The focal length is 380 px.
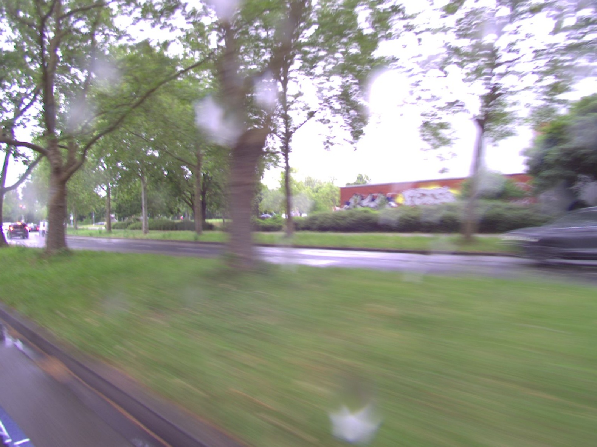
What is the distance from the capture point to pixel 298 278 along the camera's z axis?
8525 mm

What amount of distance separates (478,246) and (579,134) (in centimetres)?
974

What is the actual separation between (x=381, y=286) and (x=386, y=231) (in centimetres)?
1961

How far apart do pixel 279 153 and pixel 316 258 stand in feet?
37.9

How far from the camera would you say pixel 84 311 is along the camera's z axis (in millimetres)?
13336

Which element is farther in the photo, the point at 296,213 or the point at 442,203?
the point at 296,213

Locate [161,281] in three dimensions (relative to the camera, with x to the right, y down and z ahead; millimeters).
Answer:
(-3649, 1486, 9963)

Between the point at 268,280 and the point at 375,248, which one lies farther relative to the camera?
the point at 375,248

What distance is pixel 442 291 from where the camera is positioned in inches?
259

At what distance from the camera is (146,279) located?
1054 cm

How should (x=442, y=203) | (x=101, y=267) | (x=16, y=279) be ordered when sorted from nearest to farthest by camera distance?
(x=16, y=279)
(x=101, y=267)
(x=442, y=203)

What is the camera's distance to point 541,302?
5.57m

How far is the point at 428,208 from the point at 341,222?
7.69 m

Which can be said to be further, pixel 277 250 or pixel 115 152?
pixel 115 152

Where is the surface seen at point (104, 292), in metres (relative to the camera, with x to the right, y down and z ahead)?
(-4.64, 1.60, 8.92)

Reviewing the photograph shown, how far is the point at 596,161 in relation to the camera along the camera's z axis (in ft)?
61.2

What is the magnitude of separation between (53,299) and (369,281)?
6.40 meters

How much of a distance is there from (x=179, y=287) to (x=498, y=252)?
13099 millimetres

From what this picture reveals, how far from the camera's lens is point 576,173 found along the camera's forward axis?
1989 centimetres

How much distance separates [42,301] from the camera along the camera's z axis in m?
7.73

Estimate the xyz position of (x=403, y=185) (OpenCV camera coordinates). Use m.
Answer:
(10.43, -3.69, 37.54)

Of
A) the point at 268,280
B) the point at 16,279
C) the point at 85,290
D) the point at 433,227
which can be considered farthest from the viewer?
the point at 433,227

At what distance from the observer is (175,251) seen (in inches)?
1108
